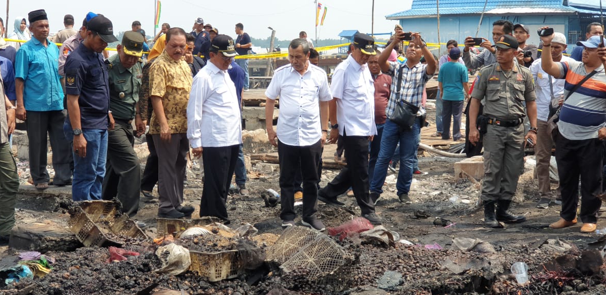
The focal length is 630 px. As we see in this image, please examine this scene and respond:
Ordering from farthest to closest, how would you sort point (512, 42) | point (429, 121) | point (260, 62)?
point (260, 62) → point (429, 121) → point (512, 42)

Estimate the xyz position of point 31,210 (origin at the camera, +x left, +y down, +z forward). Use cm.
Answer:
(328, 76, 752)

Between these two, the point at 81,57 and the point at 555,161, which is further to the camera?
the point at 555,161

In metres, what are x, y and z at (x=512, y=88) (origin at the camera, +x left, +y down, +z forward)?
(-2.20, -0.62, 6.63)

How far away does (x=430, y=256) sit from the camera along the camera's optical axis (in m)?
5.28

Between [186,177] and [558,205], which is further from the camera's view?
[186,177]

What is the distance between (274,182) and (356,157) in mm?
2774

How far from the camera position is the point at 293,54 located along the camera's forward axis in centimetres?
615

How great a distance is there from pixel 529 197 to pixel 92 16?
5.86 metres

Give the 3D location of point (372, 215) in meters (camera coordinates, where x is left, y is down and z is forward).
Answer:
(-0.76, 0.74, 6.88)

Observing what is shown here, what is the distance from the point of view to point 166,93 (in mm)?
6611

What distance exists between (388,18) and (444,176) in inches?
1335

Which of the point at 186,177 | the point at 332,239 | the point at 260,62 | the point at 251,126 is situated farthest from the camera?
the point at 260,62

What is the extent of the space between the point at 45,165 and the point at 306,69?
3.89 m

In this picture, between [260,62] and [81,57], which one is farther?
[260,62]

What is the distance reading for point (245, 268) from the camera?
16.1 feet

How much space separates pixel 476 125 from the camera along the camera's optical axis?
6.91 meters

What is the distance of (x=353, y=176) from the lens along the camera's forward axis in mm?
6781

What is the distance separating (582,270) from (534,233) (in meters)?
1.79

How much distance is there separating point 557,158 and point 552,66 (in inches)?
38.5

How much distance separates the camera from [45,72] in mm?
7617

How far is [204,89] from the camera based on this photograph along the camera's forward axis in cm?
621

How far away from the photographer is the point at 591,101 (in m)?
6.35
